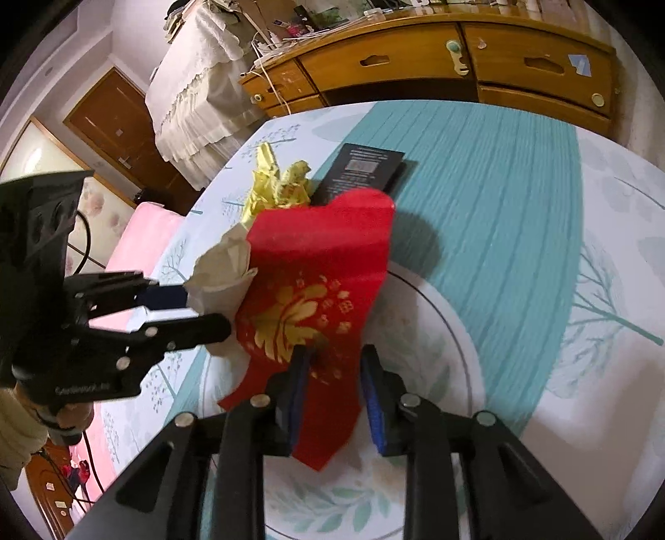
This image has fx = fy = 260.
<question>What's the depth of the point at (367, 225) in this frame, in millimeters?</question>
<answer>136 mm.</answer>
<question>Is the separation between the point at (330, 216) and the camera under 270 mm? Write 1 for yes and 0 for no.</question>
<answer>1</answer>
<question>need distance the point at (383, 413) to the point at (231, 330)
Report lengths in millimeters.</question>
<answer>104 mm.</answer>
